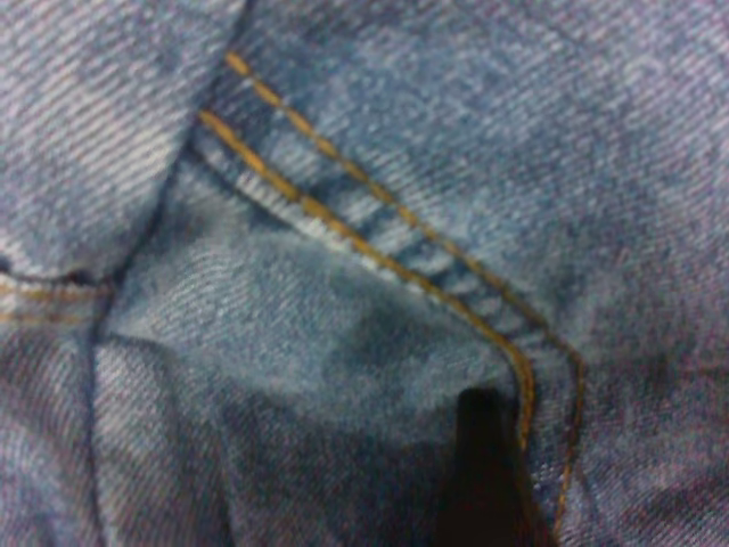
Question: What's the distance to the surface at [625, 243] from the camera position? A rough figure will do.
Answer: About 5 inches.

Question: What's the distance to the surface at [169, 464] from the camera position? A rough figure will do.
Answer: About 5 inches.

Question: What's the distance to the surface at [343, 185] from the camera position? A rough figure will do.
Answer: About 5 inches.

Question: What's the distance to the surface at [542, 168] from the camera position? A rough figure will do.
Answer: About 4 inches.

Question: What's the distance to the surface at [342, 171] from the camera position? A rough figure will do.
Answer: About 4 inches.

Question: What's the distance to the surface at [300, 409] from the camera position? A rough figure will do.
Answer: About 5 inches.

